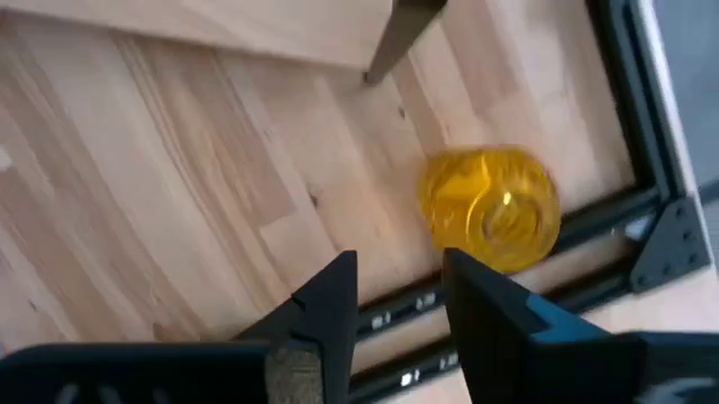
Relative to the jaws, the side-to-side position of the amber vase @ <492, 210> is 5.1 cm to the right.
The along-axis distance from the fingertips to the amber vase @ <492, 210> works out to 7.2 cm.
